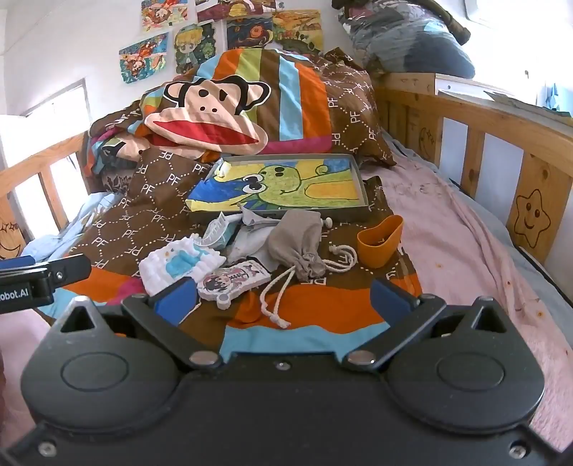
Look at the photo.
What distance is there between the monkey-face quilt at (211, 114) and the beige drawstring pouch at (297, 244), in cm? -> About 48.3 cm
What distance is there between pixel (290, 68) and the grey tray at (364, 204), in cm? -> About 52.3 cm
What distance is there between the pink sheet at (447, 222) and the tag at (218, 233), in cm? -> About 38.2 cm
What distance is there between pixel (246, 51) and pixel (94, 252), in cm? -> About 83.7 cm
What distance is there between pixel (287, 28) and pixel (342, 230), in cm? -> About 136.2 cm
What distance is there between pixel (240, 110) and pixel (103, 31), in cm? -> About 172.5 cm
